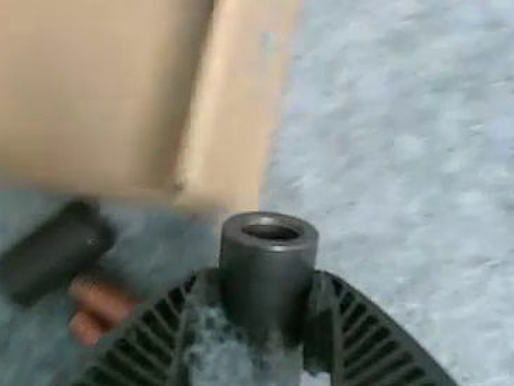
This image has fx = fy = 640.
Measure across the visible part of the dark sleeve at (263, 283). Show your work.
Physical span ≈ 2.6 cm
Endpoints: (257, 345), (272, 213)
Span in the image = sqrt((272 - 257)^2 + (345 - 213)^2) = 133 px
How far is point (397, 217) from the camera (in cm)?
18.1
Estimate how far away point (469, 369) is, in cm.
16.9
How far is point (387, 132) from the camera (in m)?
0.187
